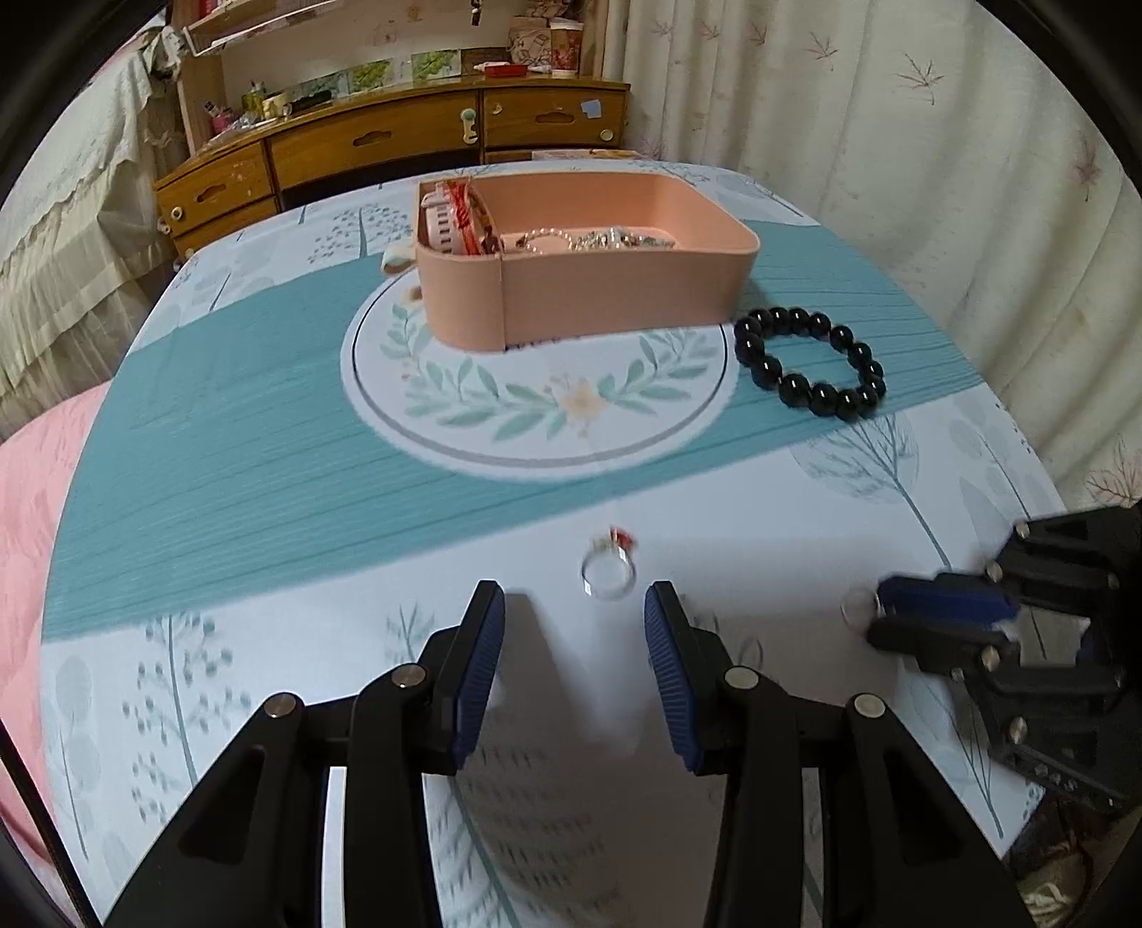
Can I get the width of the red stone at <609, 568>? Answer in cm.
1.7 cm
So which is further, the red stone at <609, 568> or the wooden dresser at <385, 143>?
the wooden dresser
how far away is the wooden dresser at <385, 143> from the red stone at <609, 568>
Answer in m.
1.055 m
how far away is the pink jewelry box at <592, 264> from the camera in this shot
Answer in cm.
17.0 cm
